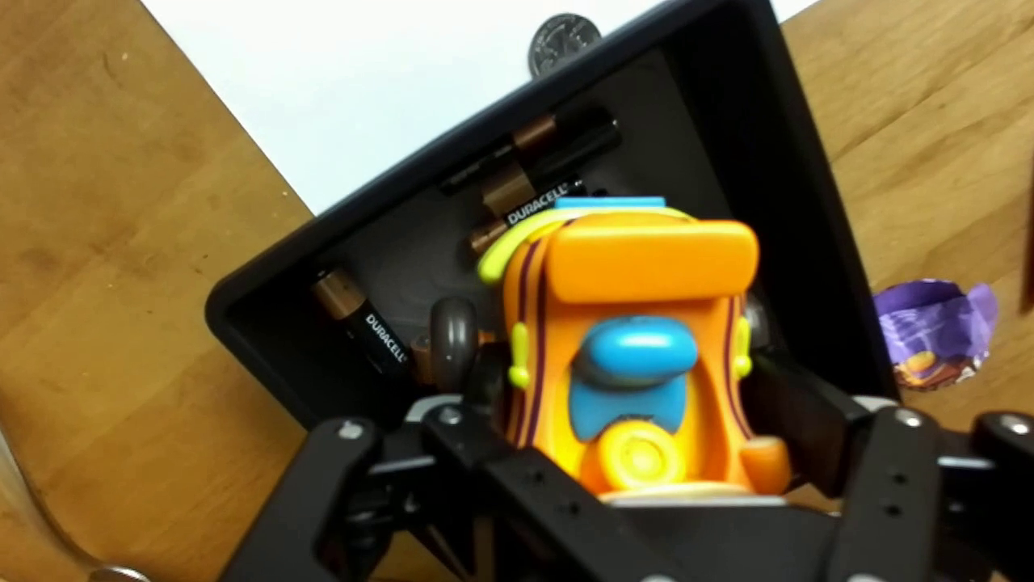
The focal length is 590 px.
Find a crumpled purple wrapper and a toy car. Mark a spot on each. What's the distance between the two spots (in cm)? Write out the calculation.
Crumpled purple wrapper: at (937, 331), depth ≈ 23.4 cm
Toy car: at (639, 352), depth ≈ 13.5 cm
Difference across the image ≈ 13.7 cm
Depth difference = 23.4 - 13.5 = 9.9 cm
Distance = sqrt(difference across the image^2 + depth difference^2) = sqrt(13.7^2 + 9.9^2) = 16.9 cm
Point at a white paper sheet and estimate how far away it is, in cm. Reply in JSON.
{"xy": [338, 81], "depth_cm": 18.5}
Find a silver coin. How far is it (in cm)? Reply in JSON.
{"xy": [562, 42], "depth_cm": 18.6}
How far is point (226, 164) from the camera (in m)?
0.194
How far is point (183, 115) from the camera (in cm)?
18.6
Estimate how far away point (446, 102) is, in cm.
19.1
